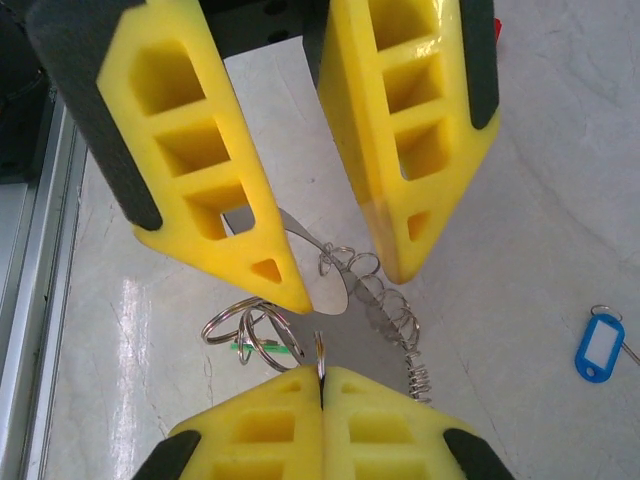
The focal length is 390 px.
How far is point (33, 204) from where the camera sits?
0.289 meters

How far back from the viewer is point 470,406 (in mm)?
241

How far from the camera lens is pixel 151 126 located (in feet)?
0.217

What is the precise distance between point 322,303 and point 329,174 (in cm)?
10.5

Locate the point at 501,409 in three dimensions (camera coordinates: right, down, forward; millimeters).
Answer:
(115, 104, 241)

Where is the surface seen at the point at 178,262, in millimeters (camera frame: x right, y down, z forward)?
(-95, 15, 273)

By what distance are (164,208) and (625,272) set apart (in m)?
0.333

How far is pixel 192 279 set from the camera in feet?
0.880

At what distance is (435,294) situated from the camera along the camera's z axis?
27.1 cm

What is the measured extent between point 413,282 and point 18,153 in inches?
12.27

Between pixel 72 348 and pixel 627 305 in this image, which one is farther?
pixel 627 305

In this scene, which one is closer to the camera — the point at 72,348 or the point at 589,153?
the point at 72,348

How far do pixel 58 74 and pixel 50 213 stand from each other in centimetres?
27.2

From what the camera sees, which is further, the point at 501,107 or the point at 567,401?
the point at 501,107

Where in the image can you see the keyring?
(395, 318)

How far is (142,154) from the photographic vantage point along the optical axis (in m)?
0.067

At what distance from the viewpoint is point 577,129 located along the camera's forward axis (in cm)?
34.2

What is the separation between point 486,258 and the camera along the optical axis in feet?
0.934
